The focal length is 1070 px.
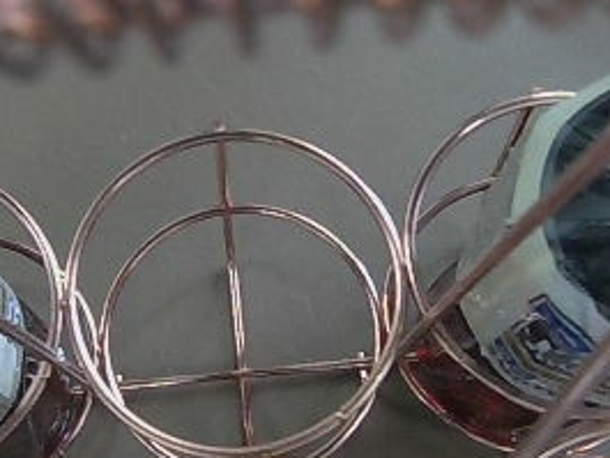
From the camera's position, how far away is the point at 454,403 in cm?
34.4

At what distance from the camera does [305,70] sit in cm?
42.0

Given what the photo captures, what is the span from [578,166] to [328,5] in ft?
0.29

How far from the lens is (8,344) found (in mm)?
257

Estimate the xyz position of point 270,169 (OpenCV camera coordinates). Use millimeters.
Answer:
(-13, -23, 407)

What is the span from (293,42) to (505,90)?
0.08 m

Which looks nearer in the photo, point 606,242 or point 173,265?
point 606,242

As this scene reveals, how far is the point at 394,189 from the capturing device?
0.40m

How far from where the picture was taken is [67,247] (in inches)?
15.42

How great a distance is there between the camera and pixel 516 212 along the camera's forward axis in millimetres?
225

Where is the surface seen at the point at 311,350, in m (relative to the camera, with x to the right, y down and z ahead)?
(0.002, 0.044, 0.384)

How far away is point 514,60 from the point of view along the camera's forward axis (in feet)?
1.39

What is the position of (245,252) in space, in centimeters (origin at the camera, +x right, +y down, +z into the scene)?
(-2.2, 0.9, 39.6)

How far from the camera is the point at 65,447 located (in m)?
0.36

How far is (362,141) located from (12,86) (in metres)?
0.14

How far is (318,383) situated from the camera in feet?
1.25

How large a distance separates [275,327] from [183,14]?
1.035 ft

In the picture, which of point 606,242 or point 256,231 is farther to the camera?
point 256,231

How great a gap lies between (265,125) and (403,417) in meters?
0.12

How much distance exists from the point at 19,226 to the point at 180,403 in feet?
0.29
